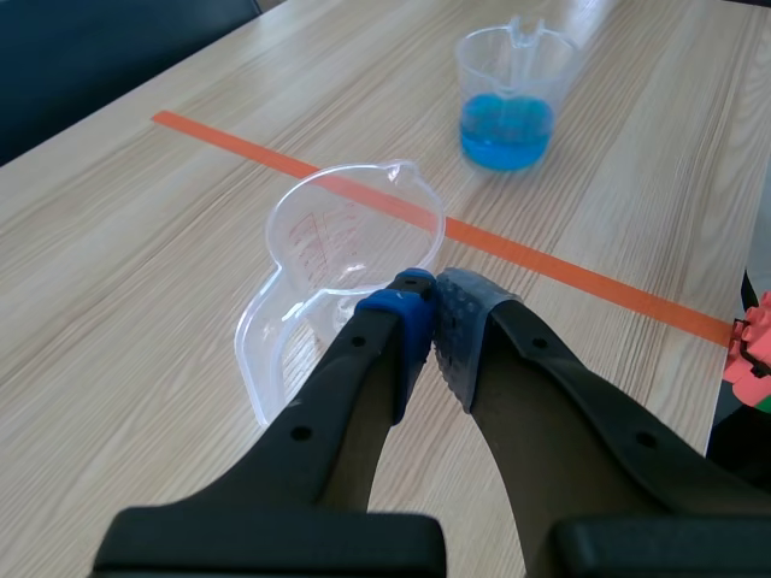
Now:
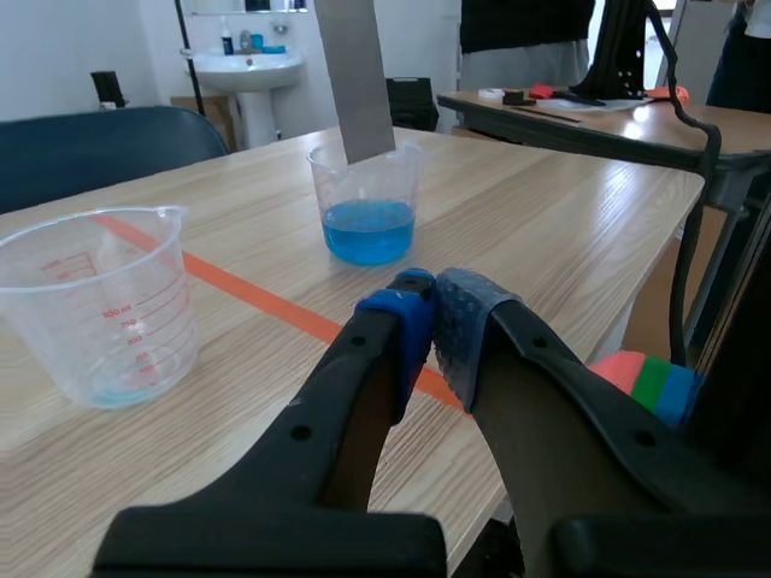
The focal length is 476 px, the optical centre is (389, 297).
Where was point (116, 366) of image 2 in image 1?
hidden
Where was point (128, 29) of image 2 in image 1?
out of view
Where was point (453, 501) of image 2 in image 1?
[691, 403]
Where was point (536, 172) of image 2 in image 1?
[618, 24]
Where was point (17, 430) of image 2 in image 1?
[300, 383]
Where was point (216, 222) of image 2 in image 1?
[317, 121]
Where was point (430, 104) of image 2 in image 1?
out of view
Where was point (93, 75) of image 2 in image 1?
out of view
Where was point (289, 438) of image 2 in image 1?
on the gripper
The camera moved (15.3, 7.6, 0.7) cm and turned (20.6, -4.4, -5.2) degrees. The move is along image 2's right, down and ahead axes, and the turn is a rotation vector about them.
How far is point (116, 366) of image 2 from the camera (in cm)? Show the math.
In image 1: hidden, so can't triangulate
Depth: about 23.9 cm
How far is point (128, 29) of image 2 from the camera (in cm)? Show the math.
In image 1: out of view, so can't triangulate
Depth: about 221.2 cm
